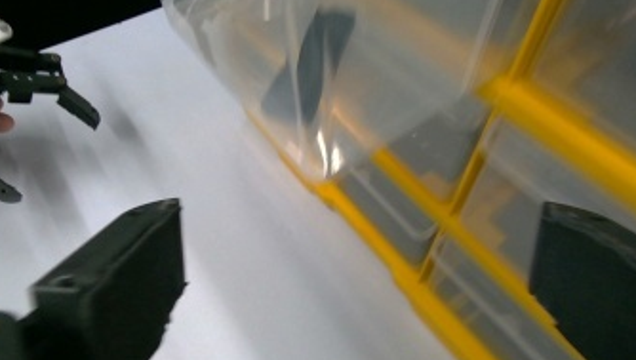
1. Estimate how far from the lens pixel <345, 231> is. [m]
approx. 0.364 m
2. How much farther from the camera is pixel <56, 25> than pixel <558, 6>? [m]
approx. 0.563 m
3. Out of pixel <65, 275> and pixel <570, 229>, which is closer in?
pixel <65, 275>
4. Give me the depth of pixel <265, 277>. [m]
approx. 0.339 m
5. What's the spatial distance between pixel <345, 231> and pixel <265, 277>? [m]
approx. 0.080 m
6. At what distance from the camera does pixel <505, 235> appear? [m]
approx. 0.213 m
